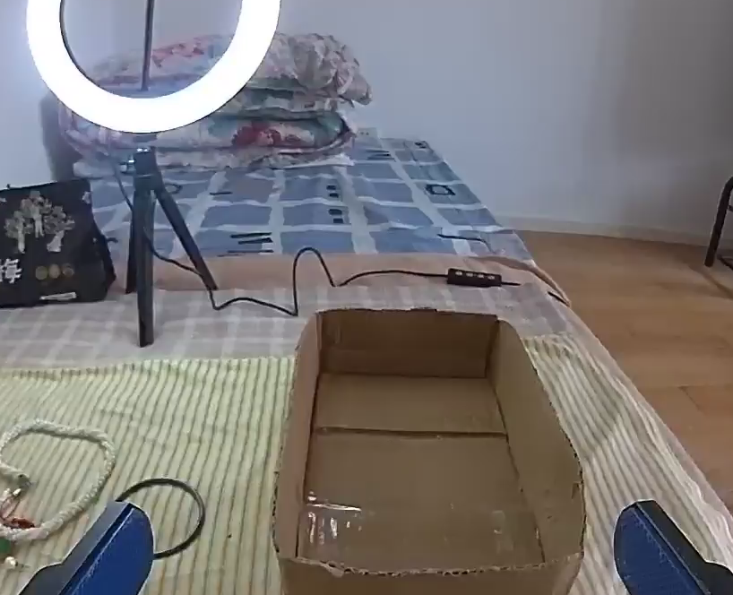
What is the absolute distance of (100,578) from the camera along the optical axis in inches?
3.12

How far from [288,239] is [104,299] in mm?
309

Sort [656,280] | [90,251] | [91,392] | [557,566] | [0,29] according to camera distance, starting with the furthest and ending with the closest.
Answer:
[656,280], [0,29], [90,251], [91,392], [557,566]

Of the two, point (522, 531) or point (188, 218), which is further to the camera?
point (188, 218)

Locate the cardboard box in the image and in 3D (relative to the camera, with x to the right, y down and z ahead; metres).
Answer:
(426, 589), at (0.029, 0.141, 0.241)

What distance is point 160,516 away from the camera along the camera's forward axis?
32.9 cm

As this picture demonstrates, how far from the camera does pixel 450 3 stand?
1.544 meters

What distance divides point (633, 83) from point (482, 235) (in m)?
1.243

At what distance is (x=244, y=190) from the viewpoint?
3.586 feet

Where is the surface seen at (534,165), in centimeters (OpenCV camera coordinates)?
(57.0, -46.1, 180.1)

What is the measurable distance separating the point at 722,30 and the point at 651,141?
1.815ft

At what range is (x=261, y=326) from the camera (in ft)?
1.858

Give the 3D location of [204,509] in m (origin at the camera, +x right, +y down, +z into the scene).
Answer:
(-0.109, 0.139, 0.337)

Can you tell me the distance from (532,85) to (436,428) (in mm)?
1573

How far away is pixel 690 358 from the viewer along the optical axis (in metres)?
1.160

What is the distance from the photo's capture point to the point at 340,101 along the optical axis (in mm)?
1224

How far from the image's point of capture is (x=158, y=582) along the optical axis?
28.2 centimetres

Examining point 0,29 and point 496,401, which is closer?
point 496,401
